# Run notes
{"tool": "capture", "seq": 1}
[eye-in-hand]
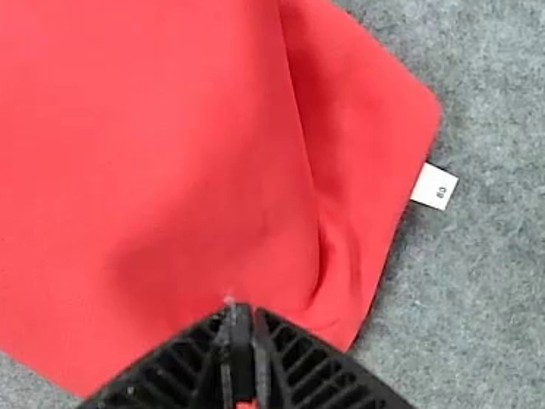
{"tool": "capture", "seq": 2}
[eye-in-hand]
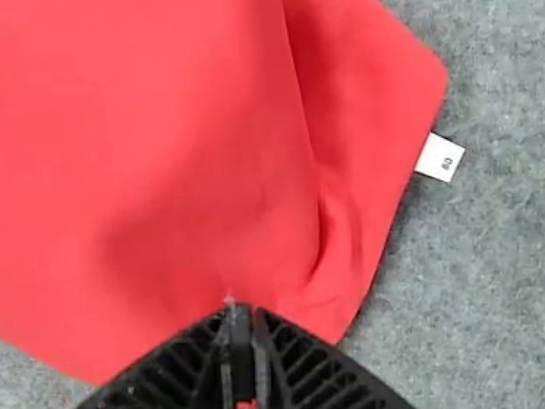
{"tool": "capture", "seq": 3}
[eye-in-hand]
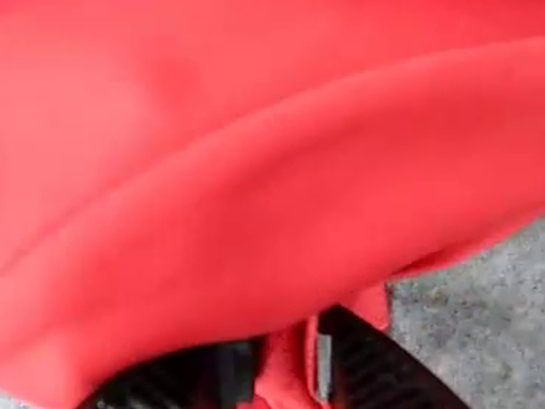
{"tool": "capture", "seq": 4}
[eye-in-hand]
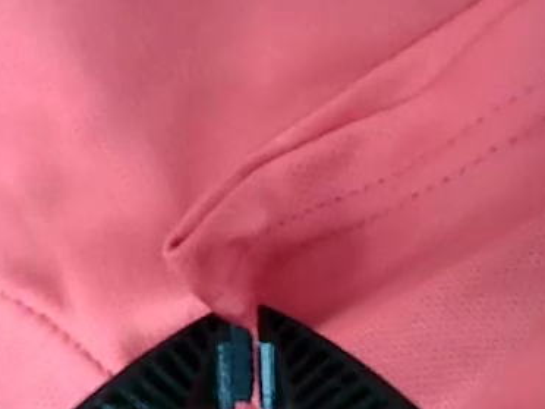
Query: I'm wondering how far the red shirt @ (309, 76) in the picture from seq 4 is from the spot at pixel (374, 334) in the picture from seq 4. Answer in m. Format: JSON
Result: {"result_m": 0.061}
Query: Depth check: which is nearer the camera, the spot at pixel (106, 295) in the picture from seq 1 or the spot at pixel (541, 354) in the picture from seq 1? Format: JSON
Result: {"result": "spot at pixel (106, 295) in the picture from seq 1"}
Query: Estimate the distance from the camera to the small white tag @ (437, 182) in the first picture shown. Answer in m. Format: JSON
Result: {"result_m": 0.257}
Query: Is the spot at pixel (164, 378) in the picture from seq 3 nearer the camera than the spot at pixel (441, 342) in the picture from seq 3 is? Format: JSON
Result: {"result": true}
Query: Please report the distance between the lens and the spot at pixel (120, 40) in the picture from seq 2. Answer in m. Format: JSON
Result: {"result_m": 0.187}
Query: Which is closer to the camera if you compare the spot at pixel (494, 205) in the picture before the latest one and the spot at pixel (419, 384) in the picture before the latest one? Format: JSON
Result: {"result": "spot at pixel (419, 384) in the picture before the latest one"}
